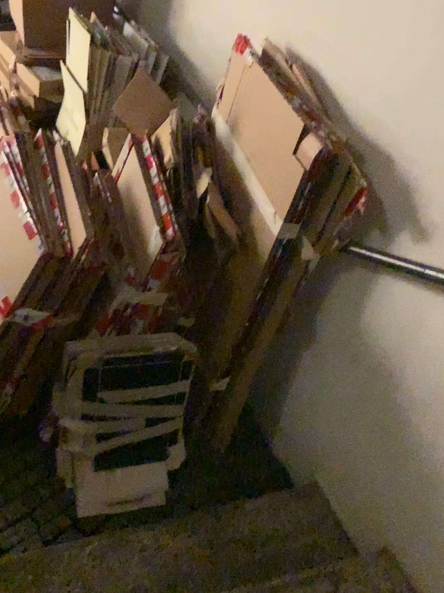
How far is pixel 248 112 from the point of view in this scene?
1934 millimetres

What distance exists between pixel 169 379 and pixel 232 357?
210 millimetres

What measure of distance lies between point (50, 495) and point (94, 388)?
1.40 feet

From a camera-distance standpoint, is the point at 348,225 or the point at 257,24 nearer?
the point at 348,225

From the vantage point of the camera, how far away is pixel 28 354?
79.5 inches

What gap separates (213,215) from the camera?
2003mm

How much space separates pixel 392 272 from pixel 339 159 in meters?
0.31

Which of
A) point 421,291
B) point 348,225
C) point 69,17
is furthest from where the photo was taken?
point 69,17

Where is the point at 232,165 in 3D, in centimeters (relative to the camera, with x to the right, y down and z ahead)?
(3, -39, 200)

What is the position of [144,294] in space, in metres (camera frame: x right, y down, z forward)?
(-0.22, -0.01, 1.93)

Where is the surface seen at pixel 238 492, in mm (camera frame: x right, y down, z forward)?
(56, 659, 2236)

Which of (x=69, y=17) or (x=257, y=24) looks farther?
(x=69, y=17)

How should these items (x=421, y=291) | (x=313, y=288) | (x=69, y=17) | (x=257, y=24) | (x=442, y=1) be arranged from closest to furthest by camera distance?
1. (x=442, y=1)
2. (x=421, y=291)
3. (x=313, y=288)
4. (x=257, y=24)
5. (x=69, y=17)

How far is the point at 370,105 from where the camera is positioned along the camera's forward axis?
168 centimetres

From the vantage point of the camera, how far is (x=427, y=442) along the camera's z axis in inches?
63.6

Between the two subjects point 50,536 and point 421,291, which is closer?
point 421,291

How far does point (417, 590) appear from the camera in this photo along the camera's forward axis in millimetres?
1718

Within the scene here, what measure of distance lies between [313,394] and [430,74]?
980 mm

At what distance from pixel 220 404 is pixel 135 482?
1.24ft

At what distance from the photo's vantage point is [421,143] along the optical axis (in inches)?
60.5

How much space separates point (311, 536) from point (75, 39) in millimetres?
1968

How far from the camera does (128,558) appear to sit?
6.00 feet

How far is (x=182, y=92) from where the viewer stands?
2.52 m
